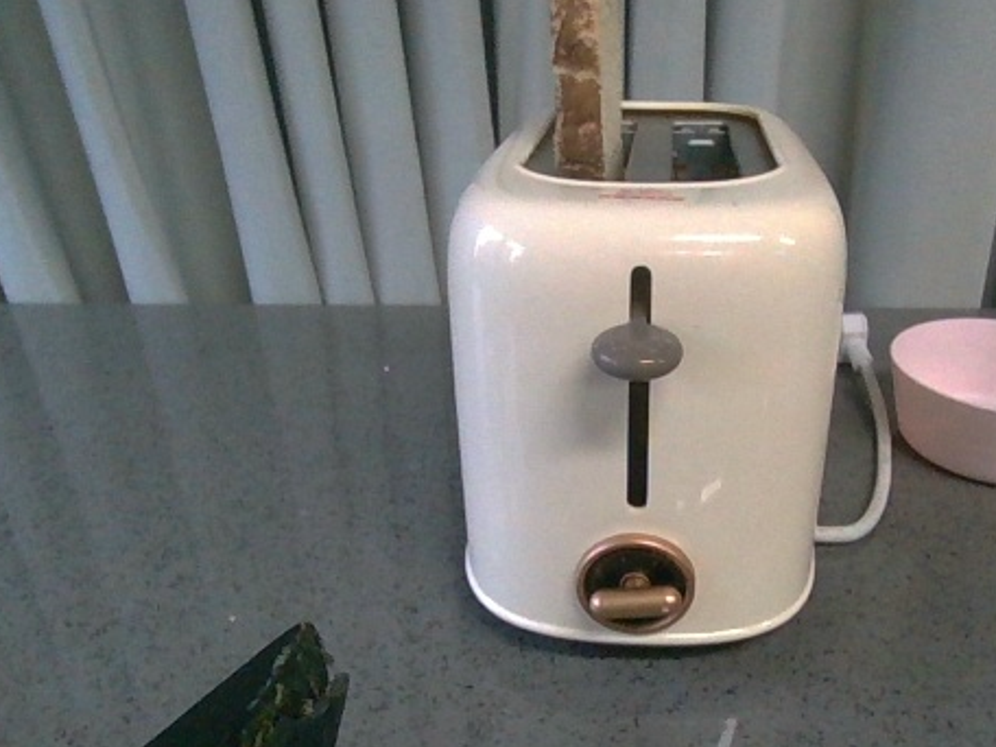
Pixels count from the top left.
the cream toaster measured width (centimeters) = 11.7
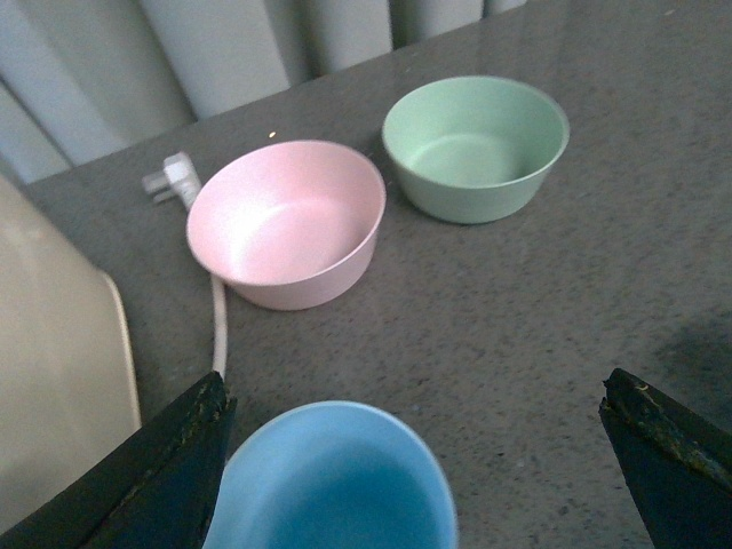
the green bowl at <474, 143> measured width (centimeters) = 11.5
